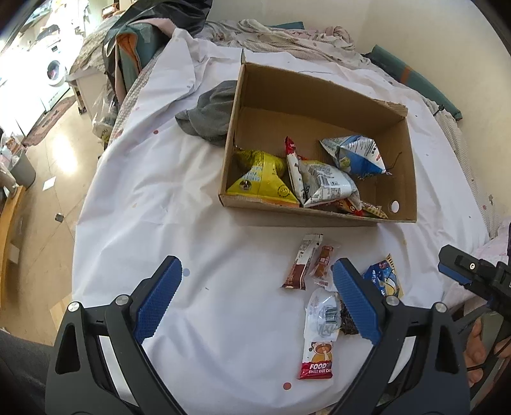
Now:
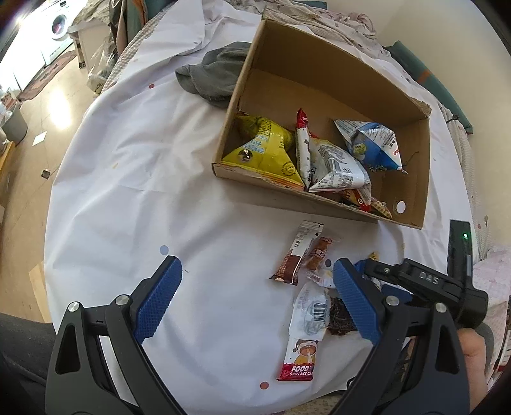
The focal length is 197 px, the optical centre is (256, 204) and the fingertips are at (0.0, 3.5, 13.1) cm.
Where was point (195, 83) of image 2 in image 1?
[194, 126]
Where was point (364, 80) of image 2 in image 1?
[339, 100]
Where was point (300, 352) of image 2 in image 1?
[316, 350]
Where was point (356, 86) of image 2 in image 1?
[334, 106]
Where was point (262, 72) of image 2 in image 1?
[250, 109]
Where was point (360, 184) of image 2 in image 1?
[348, 193]
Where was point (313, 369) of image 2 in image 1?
[331, 366]
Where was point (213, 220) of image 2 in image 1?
[225, 243]
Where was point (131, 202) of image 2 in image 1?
[153, 235]
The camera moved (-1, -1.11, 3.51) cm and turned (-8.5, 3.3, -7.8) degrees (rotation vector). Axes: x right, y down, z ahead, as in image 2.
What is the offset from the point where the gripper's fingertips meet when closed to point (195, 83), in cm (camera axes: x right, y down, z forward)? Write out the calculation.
Match in image 1: (194, 126)
Lens distortion: too large to triangulate
Estimated depth: about 24.0 cm
Right of the camera: about -9.0 cm
Down from the camera: about -17.9 cm
From the fingertips = (right, down, depth) - fingertips = (-9.0, -17.9, 24.0) - (0.0, 3.5, 13.1) = (-9.0, -21.4, 10.9) cm
Between the fingers? no
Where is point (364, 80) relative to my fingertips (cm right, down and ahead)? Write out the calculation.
Match in image 1: (339, 100)
Lens distortion: too large to triangulate
Estimated depth: about 19.8 cm
Right of the camera: about 14.7 cm
Down from the camera: about -16.8 cm
From the fingertips = (right, down, depth) - fingertips = (14.7, -16.8, 19.8) - (0.0, 3.5, 13.1) = (14.7, -20.3, 6.7) cm
Between the fingers? no
